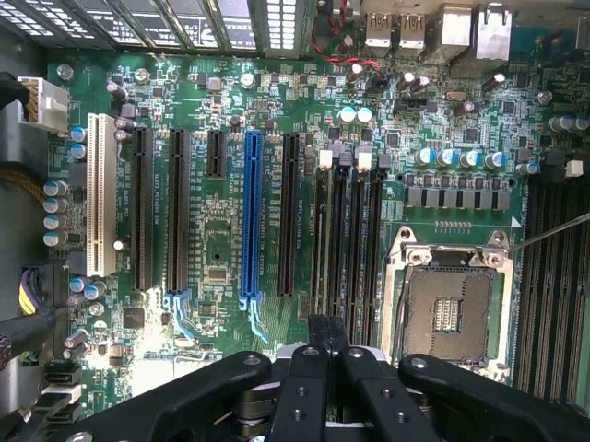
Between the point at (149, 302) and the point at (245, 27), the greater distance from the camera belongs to the point at (149, 302).
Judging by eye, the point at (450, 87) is 20 centimetres from the camera.
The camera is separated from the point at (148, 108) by 20 centimetres.
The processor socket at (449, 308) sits 21 centimetres from the camera.
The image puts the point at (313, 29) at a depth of 19 centimetres.
